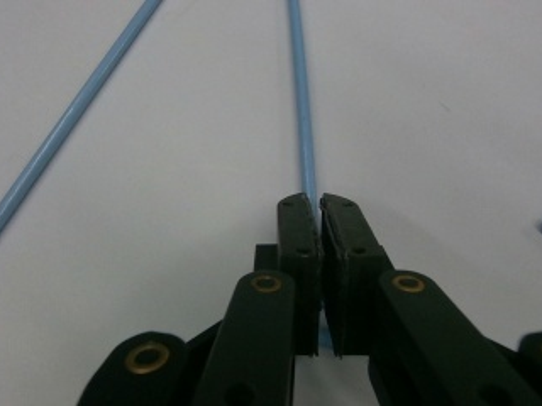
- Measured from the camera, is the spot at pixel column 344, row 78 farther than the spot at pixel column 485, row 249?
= yes
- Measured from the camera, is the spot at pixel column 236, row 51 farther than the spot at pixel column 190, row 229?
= yes
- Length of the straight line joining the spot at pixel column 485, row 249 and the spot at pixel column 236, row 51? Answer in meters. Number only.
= 0.109
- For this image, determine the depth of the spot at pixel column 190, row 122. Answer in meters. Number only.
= 0.127
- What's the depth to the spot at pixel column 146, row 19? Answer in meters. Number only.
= 0.145
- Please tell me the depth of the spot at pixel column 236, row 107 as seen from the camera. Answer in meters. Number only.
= 0.128
